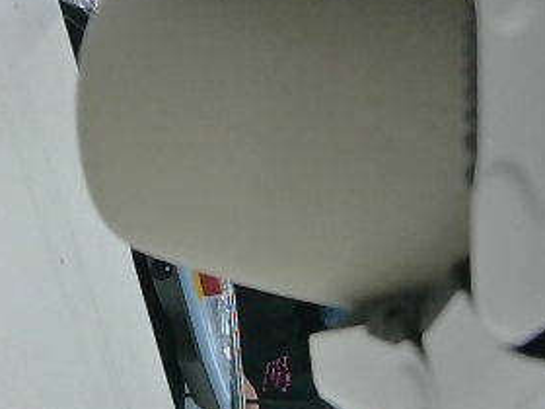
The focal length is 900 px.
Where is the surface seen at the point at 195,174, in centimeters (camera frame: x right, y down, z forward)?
(-1.0, -0.4, 11.8)

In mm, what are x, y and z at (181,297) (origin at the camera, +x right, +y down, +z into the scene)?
(-70, 71, 701)

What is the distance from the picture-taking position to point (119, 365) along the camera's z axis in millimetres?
497

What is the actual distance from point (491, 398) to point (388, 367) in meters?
0.015

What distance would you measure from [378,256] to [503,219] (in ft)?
0.081

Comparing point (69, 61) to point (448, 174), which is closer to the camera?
point (448, 174)

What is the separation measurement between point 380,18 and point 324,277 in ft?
0.111

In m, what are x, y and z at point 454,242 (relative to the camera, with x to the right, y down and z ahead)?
(0.021, 0.004, 0.107)

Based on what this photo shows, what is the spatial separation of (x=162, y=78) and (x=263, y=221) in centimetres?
2.3

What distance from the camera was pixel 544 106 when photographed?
0.083 metres

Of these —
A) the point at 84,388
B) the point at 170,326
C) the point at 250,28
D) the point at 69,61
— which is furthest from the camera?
the point at 170,326

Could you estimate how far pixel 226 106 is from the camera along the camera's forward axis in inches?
4.47

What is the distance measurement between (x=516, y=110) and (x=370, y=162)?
0.025 meters

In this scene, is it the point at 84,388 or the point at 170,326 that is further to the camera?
the point at 170,326

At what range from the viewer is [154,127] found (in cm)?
12.0

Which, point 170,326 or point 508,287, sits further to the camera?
point 170,326

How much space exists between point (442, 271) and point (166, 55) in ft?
0.147

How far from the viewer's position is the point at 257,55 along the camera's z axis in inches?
4.38

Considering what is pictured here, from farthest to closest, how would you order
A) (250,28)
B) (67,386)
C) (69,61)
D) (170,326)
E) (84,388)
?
(170,326), (69,61), (84,388), (67,386), (250,28)

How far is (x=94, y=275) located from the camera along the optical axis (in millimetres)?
478

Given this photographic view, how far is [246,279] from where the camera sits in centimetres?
12.6

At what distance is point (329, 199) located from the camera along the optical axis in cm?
11.0

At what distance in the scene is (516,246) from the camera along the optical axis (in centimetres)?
8.8
